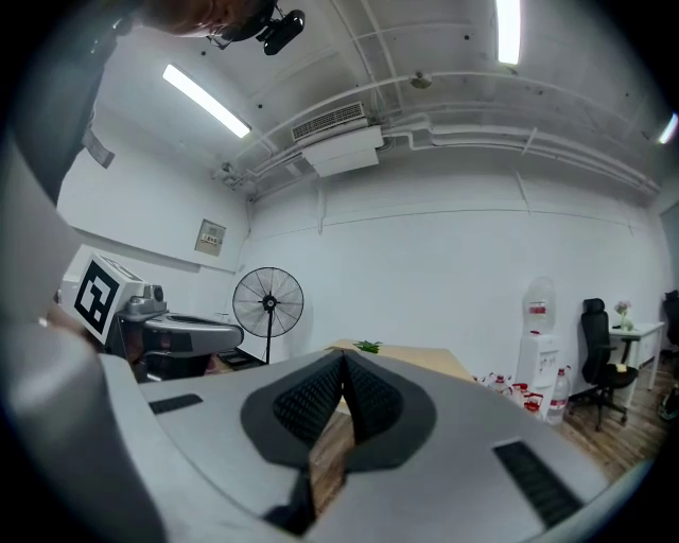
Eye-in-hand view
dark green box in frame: false
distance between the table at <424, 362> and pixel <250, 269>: 2.7 metres
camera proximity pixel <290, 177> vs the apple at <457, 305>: no apple in view
